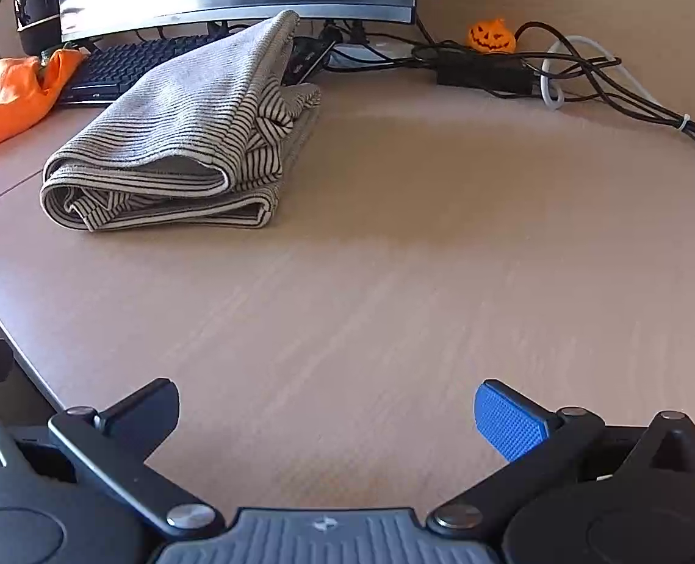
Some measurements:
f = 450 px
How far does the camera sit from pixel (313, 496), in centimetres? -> Roughly 14.3 centimetres
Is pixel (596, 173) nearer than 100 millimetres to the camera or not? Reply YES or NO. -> NO
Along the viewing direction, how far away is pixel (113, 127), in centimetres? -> Roughly 26.2 centimetres
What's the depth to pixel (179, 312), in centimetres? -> Roughly 21.3 centimetres
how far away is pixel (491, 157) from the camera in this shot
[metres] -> Roughly 0.328 metres
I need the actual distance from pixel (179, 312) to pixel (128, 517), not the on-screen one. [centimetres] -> Roughly 17.0 centimetres
